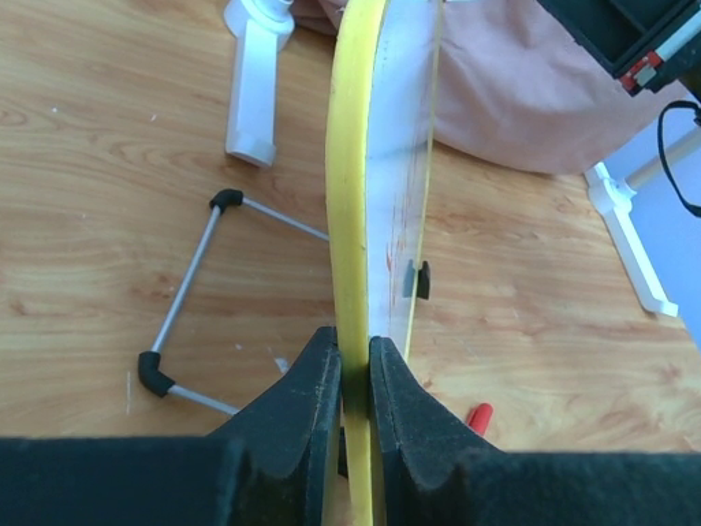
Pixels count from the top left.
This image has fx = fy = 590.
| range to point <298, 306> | 38.9 cm |
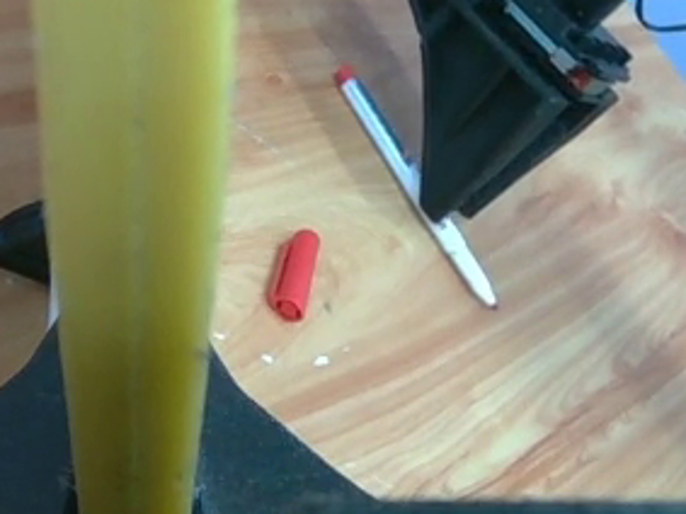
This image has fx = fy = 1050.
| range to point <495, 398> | 46.1 cm |
